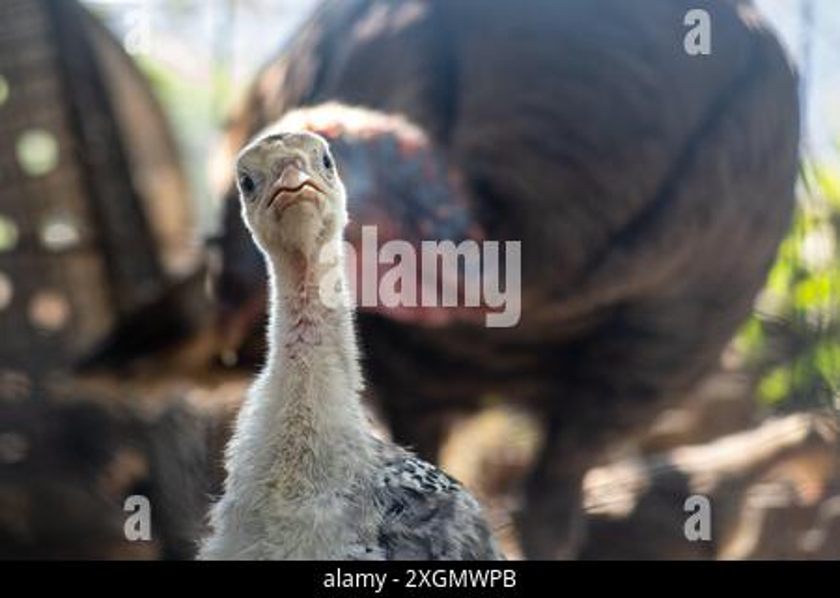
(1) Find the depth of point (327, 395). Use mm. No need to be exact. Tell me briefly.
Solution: Roughly 707mm from the viewpoint.
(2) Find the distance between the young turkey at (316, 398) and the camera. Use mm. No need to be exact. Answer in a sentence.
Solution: It's roughly 706mm from the lens.
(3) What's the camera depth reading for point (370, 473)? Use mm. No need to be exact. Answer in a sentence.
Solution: I'd say 702mm.
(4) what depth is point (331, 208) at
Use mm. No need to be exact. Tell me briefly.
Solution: Depth: 695mm.
